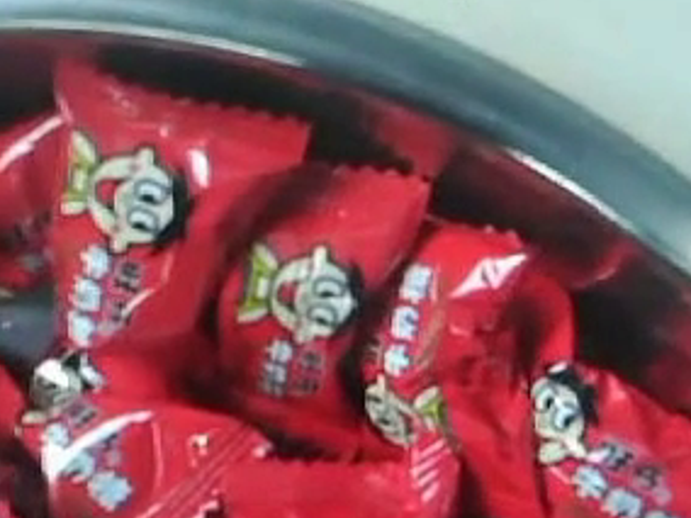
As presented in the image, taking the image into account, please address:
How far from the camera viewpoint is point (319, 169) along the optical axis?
15.0 centimetres

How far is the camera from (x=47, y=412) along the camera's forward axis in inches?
6.27

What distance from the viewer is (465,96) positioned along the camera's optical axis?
0.128m

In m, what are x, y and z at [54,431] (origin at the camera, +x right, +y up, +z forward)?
(-0.038, -0.023, 0.155)

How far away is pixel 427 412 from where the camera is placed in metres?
0.153

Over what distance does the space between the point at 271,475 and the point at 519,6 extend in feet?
0.232

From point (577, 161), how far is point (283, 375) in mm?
51

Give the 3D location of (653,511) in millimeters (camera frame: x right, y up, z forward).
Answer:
(38, -31, 148)

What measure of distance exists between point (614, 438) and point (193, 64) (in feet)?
0.224

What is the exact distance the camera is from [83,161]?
14.3 cm

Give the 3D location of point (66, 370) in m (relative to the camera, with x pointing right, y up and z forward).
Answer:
(-0.038, -0.015, 0.162)

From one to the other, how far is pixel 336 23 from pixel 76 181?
0.038m

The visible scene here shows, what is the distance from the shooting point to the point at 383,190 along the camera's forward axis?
150 millimetres

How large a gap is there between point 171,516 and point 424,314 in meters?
0.043

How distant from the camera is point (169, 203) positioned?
143 millimetres

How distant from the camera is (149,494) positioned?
155 millimetres

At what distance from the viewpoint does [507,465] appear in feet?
0.496

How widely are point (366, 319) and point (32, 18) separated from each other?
0.055 metres
